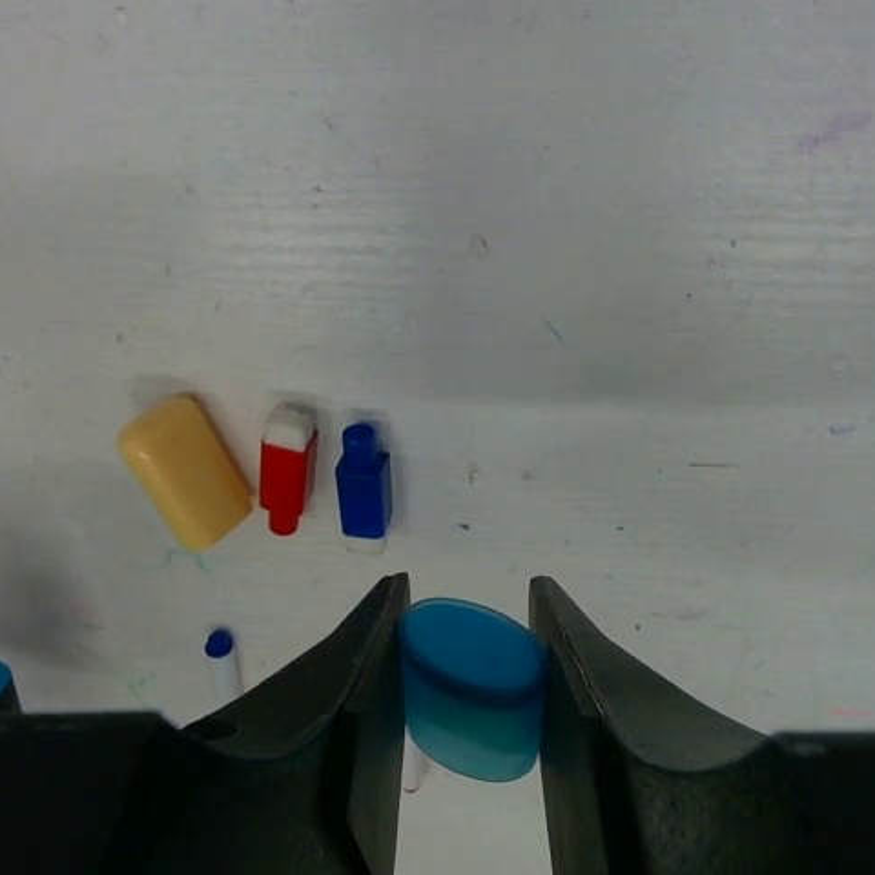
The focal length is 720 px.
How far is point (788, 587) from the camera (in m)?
0.209
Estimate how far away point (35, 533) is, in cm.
24.0
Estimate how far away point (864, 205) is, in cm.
14.6
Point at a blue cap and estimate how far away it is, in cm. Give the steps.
Position in the image: (473, 664)
Endpoints: (463, 773), (476, 604)
Apparent size = sqrt((476 - 463)^2 + (773 - 604)^2) = 169 px
Actual size ≈ 2.8 cm
Distance = focal length * actual size / apparent size = 720 * 2.8 / 169 = 11.9 cm
